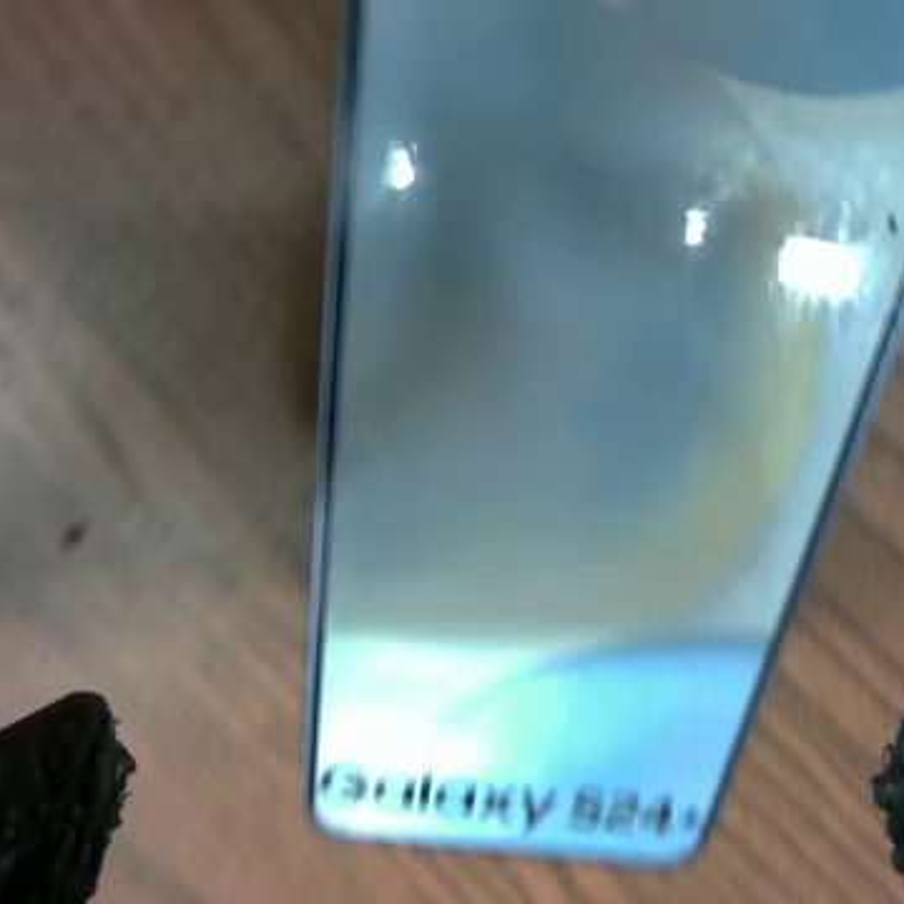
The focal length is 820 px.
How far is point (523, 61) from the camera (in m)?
0.095
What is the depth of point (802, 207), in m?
0.102
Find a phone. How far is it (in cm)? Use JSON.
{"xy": [649, 174], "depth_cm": 10.1}
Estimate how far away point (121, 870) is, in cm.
16.6
